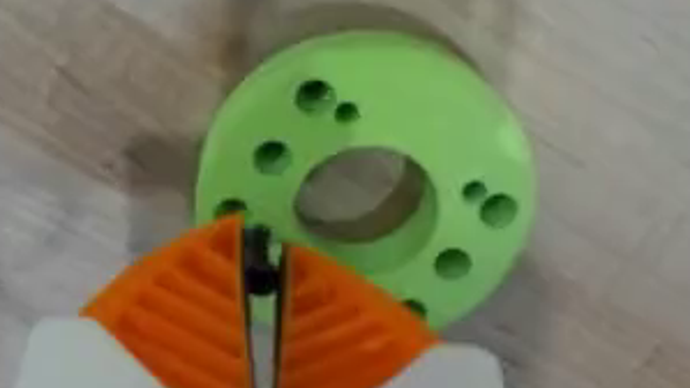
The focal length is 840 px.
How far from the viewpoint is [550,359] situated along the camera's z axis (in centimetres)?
27.4

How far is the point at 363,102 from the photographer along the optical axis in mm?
209

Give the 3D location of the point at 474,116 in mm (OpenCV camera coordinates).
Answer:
(31, -19, 214)

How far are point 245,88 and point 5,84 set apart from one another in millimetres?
66

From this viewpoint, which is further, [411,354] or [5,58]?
[5,58]

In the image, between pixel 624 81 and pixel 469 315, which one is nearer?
pixel 624 81

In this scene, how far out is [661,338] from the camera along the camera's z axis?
0.275 metres

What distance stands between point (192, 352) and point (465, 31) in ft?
0.375

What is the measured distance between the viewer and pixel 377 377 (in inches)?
6.24

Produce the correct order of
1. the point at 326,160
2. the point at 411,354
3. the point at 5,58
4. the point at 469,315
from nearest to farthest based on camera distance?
the point at 411,354
the point at 5,58
the point at 326,160
the point at 469,315

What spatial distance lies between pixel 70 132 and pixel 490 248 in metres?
0.117

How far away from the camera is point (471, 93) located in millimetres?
212

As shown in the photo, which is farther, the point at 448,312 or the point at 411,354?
the point at 448,312

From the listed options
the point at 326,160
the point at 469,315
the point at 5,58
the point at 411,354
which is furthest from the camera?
the point at 469,315

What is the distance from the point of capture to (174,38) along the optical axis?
0.217m

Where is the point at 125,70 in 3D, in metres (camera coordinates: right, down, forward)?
(-0.058, -0.033, 0.219)

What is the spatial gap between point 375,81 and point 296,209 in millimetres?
50

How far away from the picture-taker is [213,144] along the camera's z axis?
212 mm

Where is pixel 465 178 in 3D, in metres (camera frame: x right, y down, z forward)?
(0.030, -0.004, 0.220)

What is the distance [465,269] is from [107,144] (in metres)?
0.103

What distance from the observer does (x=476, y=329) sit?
26.6 cm

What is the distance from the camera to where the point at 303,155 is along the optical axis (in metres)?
0.213

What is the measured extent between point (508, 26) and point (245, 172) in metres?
0.078
